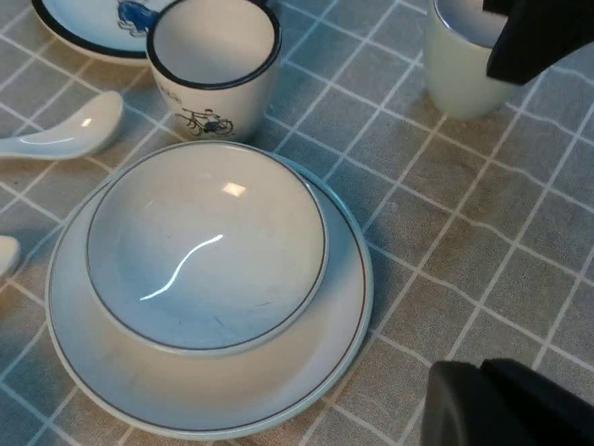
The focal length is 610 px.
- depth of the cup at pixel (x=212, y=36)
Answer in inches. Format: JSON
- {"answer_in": 14.3}
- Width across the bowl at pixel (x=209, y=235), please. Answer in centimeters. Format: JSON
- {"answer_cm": 12.5}
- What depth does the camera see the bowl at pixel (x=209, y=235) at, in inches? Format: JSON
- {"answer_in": 14.5}
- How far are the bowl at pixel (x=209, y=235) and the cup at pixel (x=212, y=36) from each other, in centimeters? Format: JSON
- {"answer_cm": 11.8}
